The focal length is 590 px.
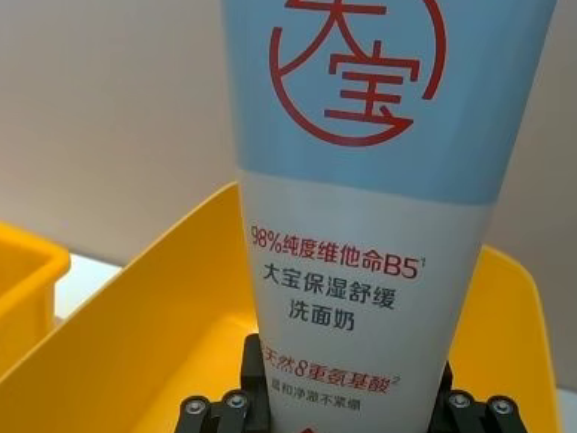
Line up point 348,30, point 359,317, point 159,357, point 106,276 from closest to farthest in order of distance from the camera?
point 348,30, point 359,317, point 159,357, point 106,276

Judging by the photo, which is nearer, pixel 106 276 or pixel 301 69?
pixel 301 69

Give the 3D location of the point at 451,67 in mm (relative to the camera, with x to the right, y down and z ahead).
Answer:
(30, -28, 109)

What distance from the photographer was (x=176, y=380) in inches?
14.60

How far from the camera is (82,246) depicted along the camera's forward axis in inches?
19.01

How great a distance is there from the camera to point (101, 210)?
461 millimetres

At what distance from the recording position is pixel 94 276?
0.465 metres

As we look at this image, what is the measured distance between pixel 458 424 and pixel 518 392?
0.606 ft

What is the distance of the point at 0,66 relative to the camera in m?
0.424

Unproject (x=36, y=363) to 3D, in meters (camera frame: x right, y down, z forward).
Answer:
(-0.096, 0.056, 0.223)

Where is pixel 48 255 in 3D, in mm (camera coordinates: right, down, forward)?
(-144, 23, 354)

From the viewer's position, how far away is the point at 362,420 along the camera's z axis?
14.0cm

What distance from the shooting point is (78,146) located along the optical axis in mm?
440

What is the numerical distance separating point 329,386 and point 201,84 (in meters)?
0.298

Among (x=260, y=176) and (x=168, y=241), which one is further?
(x=168, y=241)

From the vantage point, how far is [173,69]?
39.8 cm

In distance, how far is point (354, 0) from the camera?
10.7 cm

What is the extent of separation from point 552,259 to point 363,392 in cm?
30.8

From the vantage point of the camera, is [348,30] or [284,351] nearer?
[348,30]

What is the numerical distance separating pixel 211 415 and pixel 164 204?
1.030 feet

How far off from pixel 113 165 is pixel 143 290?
171 millimetres

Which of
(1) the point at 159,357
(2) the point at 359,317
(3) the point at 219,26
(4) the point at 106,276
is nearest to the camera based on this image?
(2) the point at 359,317

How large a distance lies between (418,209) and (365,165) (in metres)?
0.014
